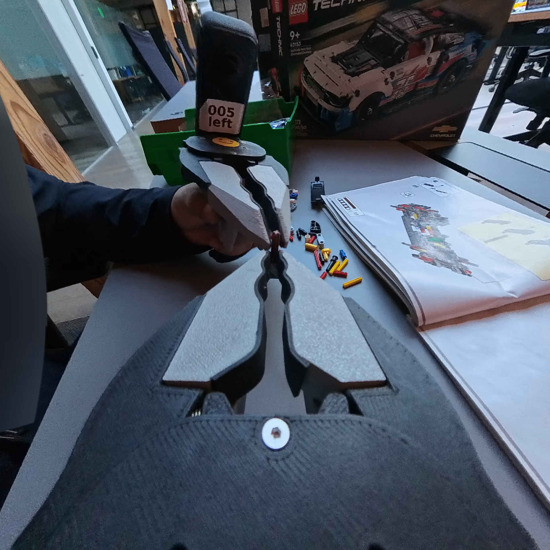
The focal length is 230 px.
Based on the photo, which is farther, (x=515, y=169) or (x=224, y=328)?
(x=515, y=169)

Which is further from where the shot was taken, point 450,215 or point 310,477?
point 450,215

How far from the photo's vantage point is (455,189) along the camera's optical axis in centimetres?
34.5

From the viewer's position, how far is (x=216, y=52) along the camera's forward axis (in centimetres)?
17.6

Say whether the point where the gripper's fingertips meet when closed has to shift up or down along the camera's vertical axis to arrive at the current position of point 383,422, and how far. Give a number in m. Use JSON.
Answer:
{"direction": "down", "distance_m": 0.049}

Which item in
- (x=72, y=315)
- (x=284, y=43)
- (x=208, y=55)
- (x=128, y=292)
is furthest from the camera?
(x=72, y=315)

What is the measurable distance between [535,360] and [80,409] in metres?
0.369

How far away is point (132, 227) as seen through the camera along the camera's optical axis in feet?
0.958

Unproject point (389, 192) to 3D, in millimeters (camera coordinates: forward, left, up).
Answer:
(372, -184, 132)

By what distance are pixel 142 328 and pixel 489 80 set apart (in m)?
5.284

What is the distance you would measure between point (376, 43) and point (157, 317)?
62.5 cm

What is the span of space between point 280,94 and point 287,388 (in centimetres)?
65.1

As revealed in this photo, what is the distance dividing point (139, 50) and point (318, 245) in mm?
1137

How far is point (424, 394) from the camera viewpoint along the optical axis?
2.41 inches

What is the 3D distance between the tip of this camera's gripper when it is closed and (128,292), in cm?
23.0

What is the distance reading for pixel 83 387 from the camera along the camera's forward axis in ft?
0.683

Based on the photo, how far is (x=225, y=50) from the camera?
17.6cm

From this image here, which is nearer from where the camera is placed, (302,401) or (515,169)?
(302,401)

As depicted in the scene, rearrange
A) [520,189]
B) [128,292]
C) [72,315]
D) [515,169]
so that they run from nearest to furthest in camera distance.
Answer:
[128,292] < [520,189] < [515,169] < [72,315]

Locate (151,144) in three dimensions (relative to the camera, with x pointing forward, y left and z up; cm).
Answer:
(42.7, 22.9, 24.2)

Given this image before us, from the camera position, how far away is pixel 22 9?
282.0 centimetres

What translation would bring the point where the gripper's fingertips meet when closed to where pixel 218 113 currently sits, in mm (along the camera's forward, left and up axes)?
(61, 52, 136)

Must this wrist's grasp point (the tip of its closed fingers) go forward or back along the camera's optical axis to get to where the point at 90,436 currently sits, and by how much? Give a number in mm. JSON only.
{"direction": "back", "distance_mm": 100}

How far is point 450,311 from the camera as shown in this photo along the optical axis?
203 mm

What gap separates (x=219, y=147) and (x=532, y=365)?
0.310 metres

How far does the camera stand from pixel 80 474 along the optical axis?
47mm

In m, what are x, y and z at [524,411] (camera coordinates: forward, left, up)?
(0.157, -0.170, -0.093)
